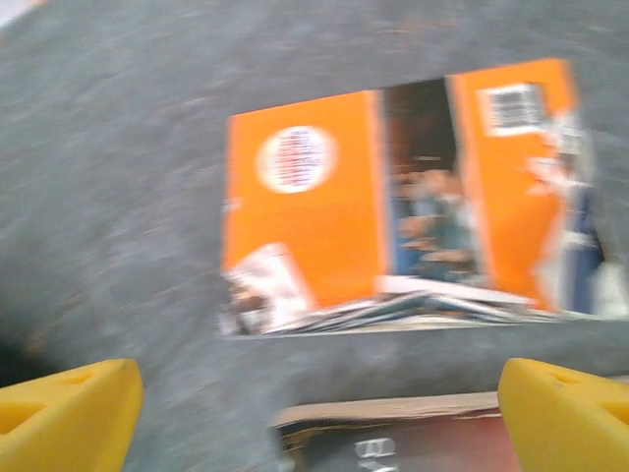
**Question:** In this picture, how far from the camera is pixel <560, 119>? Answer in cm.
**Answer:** 23 centimetres, roughly.

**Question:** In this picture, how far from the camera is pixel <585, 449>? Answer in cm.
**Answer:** 7 centimetres, roughly.

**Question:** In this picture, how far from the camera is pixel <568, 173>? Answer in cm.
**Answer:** 21 centimetres, roughly.

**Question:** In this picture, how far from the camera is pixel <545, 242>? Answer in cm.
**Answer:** 20 centimetres, roughly.

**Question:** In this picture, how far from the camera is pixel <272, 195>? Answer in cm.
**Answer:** 26 centimetres, roughly.

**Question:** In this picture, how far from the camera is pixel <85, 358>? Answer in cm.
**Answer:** 27 centimetres, roughly.

